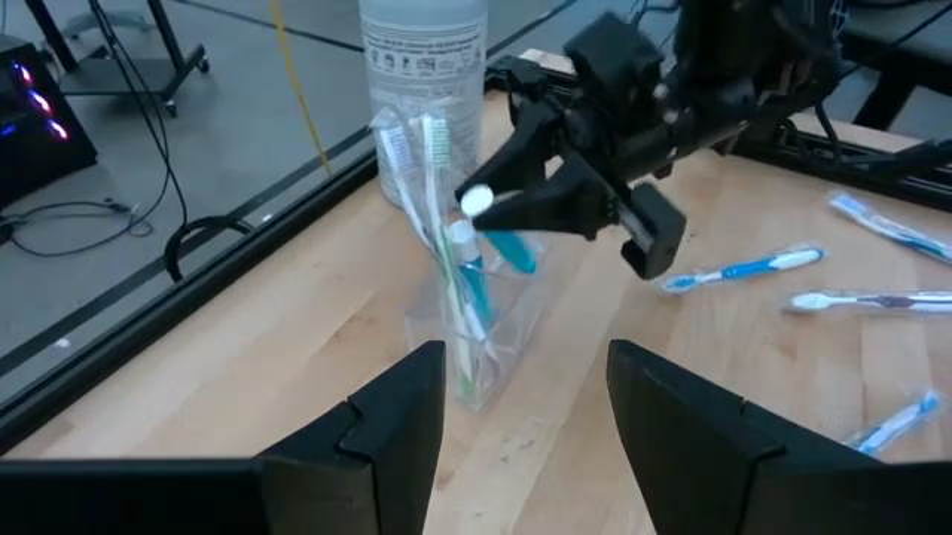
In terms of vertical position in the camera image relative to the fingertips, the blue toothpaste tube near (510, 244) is further up.
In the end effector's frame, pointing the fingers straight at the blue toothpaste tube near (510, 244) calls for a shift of 1cm to the right and 5cm down.
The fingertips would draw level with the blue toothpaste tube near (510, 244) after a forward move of 25cm.
